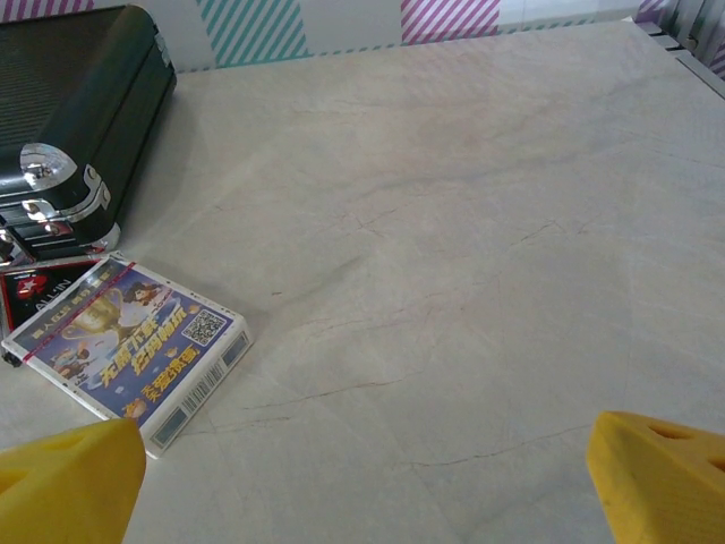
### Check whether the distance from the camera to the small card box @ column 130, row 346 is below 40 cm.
yes

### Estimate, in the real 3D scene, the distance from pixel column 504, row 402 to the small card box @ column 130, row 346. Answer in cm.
15.0 cm

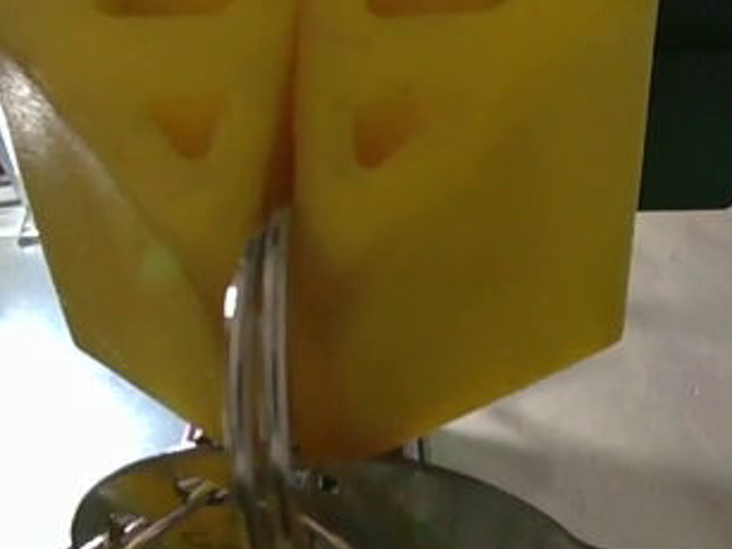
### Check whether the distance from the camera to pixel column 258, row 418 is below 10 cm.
yes

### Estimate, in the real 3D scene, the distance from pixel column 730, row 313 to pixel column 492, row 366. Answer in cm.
59.1 cm

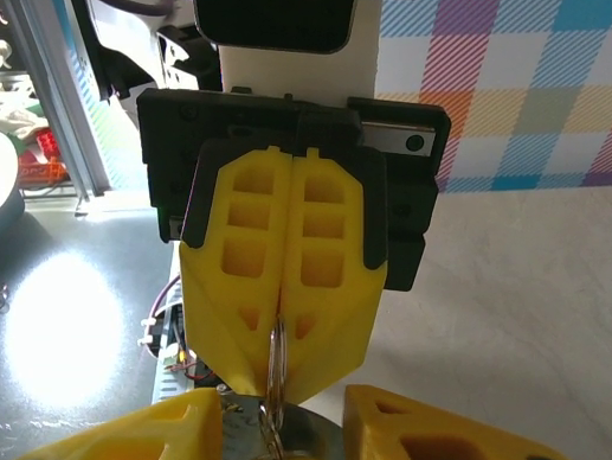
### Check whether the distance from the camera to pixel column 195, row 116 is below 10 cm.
no

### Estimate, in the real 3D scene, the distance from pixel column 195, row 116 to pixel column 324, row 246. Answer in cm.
6.3 cm

